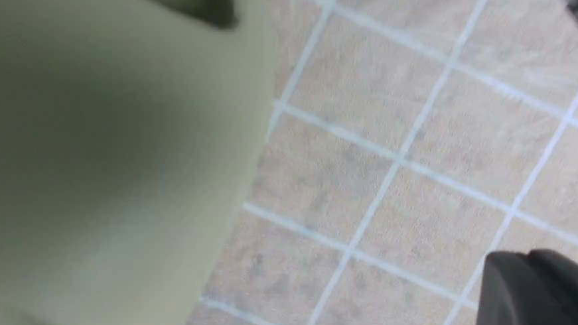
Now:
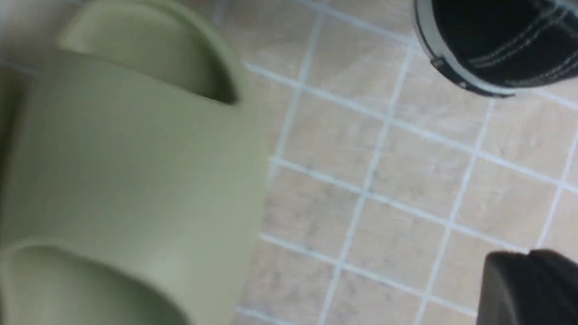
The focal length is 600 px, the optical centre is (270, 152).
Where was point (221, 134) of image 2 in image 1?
[203, 74]
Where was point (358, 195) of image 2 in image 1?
[389, 163]
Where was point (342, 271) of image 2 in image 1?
[350, 260]
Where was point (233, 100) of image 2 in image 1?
[229, 21]
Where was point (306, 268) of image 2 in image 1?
[308, 252]
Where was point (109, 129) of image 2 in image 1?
[14, 56]
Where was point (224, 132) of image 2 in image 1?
[207, 71]
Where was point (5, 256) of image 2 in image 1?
out of view
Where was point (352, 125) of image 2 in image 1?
[397, 65]
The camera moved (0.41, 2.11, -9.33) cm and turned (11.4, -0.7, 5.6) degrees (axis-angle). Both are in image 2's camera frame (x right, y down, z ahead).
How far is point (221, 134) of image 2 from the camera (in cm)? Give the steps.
Same point in image 1: (203, 74)
Lens distortion: small
Without the rotation = (203, 74) rotated by (-11.4, 0.7, -5.6) degrees = (209, 200)
Disparity in y = 200 - 134 = 66 px
Pixels from centre = 200 - 152 = 48 px
Depth = (focal length * move down - pixels from centre * move ahead) / disparity = (600 * 2.11 - 48 * (-9.33)) / 66 = (1266 - (-447.84)) / 66 = 1713.84 / 66 = 26.0 cm
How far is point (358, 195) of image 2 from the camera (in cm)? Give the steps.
Same point in image 1: (389, 163)
Lens distortion: small
Without the rotation = (389, 163) rotated by (-11.4, 0.7, -5.6) degrees = (406, 272)
Disparity in y = 272 - 195 = 77 px
Pixels from centre = 272 - 152 = 120 px
Depth = (focal length * move down - pixels from centre * move ahead) / disparity = (600 * 2.11 - 120 * (-9.33)) / 77 = (1266 - (-1119.6)) / 77 = 2385.6 / 77 = 31.0 cm
